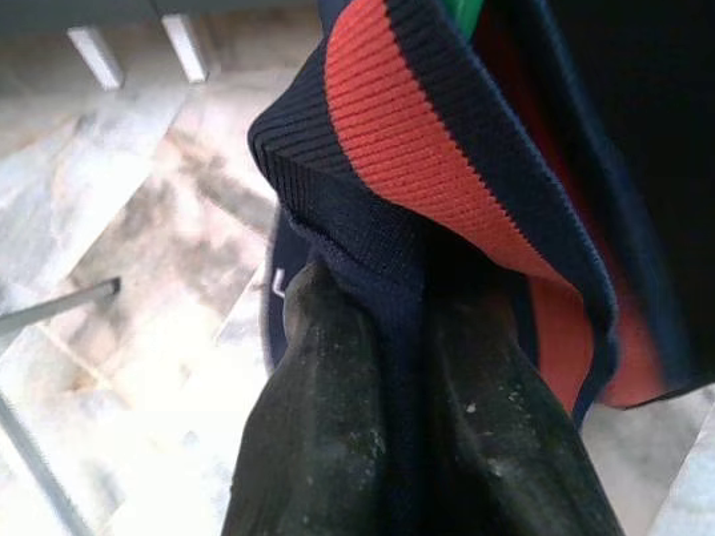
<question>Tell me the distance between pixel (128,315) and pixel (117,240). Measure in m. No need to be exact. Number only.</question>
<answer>0.15</answer>
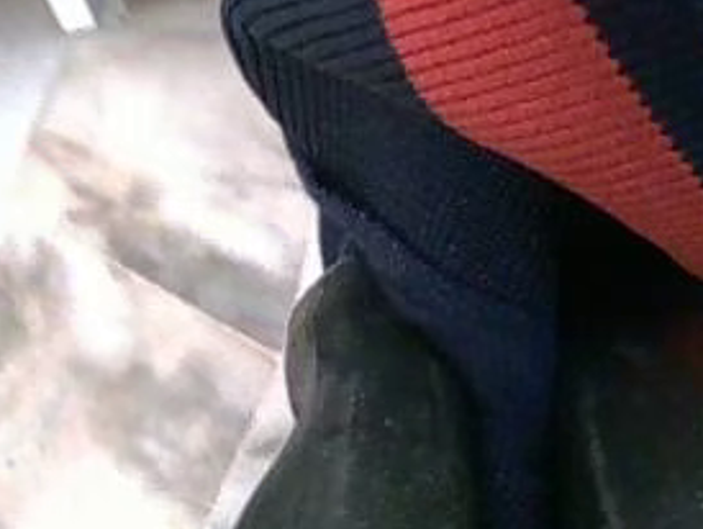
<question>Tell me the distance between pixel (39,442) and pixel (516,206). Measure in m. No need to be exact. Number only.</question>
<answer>0.84</answer>
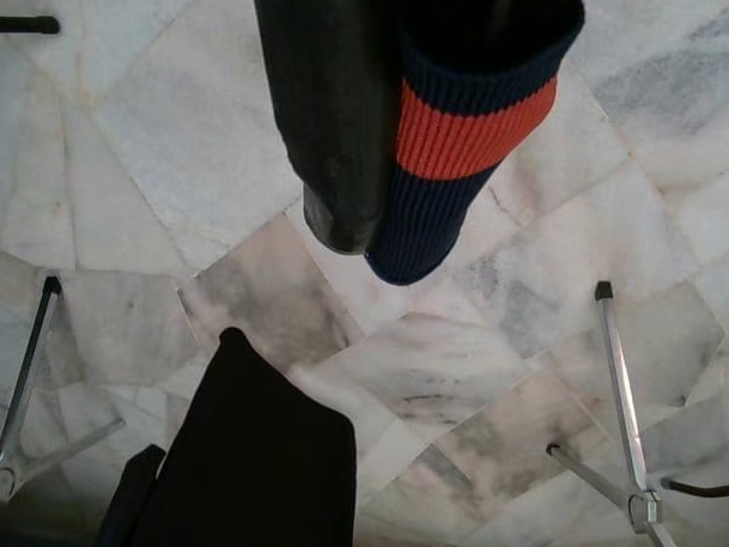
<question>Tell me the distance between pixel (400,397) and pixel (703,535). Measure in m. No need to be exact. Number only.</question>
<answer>0.92</answer>
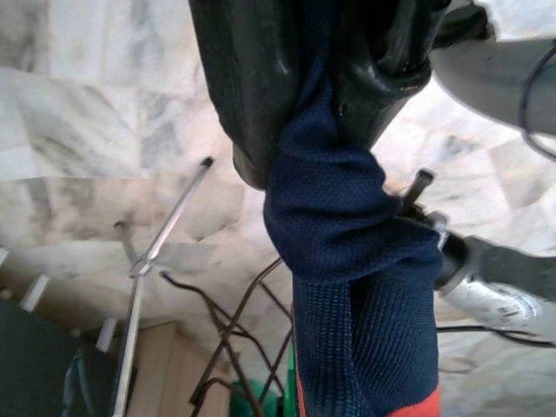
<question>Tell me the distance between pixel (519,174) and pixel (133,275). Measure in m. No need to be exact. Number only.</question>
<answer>1.26</answer>
